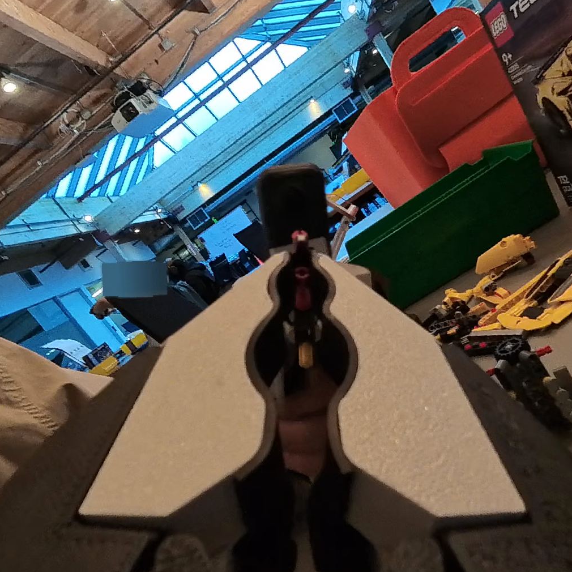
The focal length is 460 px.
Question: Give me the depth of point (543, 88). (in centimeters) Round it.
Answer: Looks like 50 centimeters.

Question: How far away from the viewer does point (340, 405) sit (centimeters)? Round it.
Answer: The camera is 8 centimeters from point (340, 405).

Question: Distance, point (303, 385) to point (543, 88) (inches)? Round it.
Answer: roughly 18 inches

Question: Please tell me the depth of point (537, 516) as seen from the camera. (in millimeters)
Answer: 61 millimeters, roughly.

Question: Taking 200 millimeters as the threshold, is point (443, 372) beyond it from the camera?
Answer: No

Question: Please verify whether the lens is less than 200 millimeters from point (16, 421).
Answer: No

